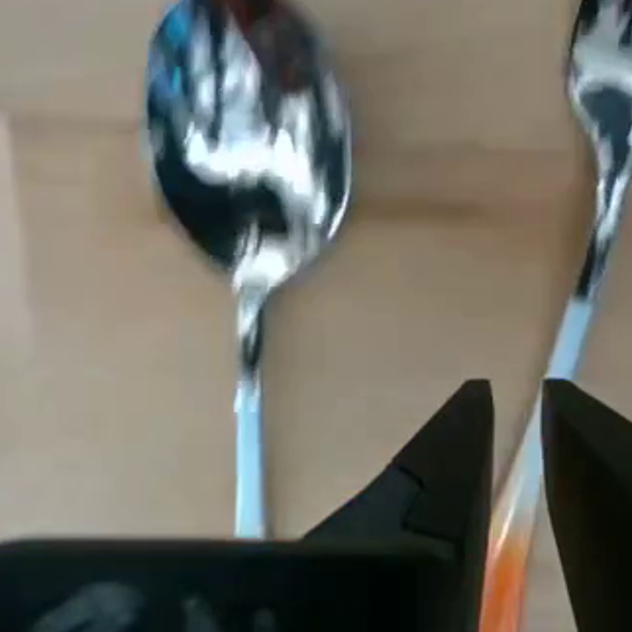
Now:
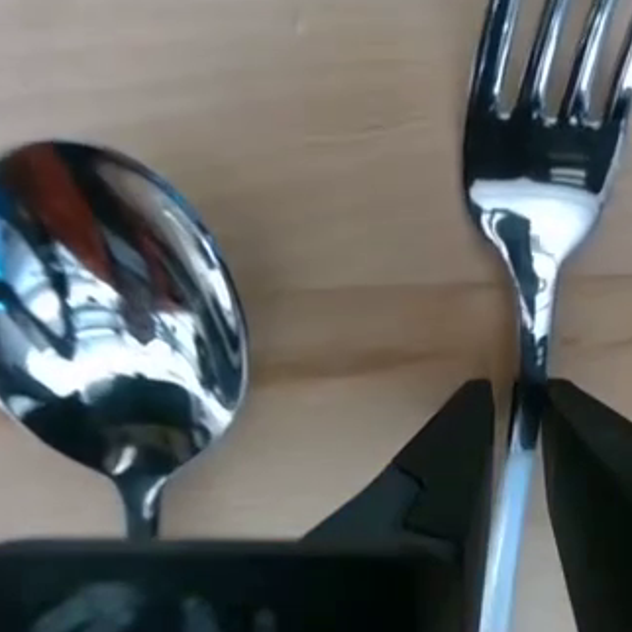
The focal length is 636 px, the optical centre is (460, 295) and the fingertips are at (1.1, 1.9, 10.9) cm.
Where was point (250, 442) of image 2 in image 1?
[343, 270]
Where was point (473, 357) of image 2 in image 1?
[551, 219]
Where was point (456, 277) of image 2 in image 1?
[545, 145]
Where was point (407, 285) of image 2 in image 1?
[501, 146]
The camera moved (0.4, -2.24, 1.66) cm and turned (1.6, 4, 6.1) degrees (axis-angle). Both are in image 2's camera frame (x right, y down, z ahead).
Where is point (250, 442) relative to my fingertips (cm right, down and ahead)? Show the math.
Same point in image 1: (343, 270)
Lens distortion: small
Without the rotation = (343, 270) rotated by (-1.6, -4, -6.1) degrees = (295, 303)
Shift in y = 303 - 442 = -139 px
Pixels from centre = 303 - 295 = 8 px
Depth = (focal length * move down - pixels from centre * move ahead) / shift = (636 * (-2.24) - 8 * 1.66) / (-139) = (-1424.64 - 13.28) / (-139) = -1437.92 / (-139) = 10.3 cm
Right of the camera = (x - centre x) * depth / focal length = (250 - 460) * 10.3 / 636 = -3.4 cm
Down from the camera = (y - centre y) * depth / focal length = (442 - 295) * 10.3 / 636 = 2.4 cm
Offset = (right, down, depth) - fingertips = (-3.4, 2.4, 10.3) - (1.1, 1.9, 10.9) = (-4.5, 0.5, -0.6) cm
Between the fingers? maybe
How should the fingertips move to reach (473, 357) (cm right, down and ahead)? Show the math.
Same point in image 1: (551, 219)
Lens distortion: small
Without the rotation = (551, 219) rotated by (-1.6, -4, -6.1) degrees = (498, 231)
Shift in y = 231 - 357 = -126 px
Pixels from centre = 231 - 295 = -64 px
Depth = (focal length * move down - pixels from centre * move ahead) / shift = (636 * (-2.24) - (-64) * 1.66) / (-126) = (-1424.64 - (-106.24)) / (-126) = -1318.4 / (-126) = 10.5 cm
Right of the camera = (x - centre x) * depth / focal length = (473 - 460) * 10.5 / 636 = 0.2 cm
Down from the camera = (y - centre y) * depth / focal length = (357 - 295) * 10.5 / 636 = 1.0 cm
Offset = (right, down, depth) - fingertips = (0.2, 1.0, 10.5) - (1.1, 1.9, 10.9) = (-0.9, -0.9, -0.4) cm
Between the fingers? yes
